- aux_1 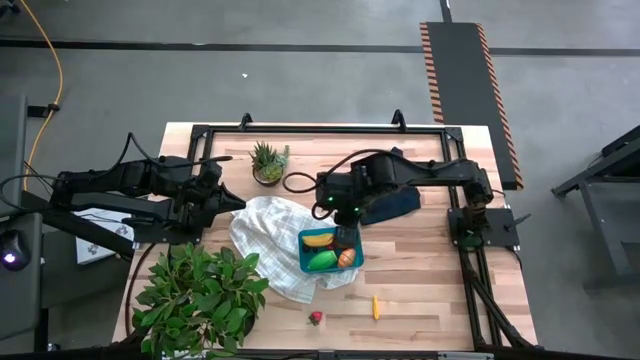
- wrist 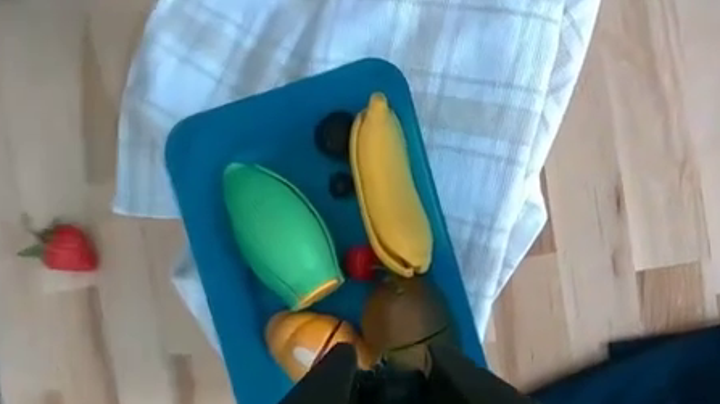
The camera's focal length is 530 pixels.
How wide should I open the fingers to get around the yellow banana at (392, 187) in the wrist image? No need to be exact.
0.03 m
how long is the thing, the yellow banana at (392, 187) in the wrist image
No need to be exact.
0.09 m
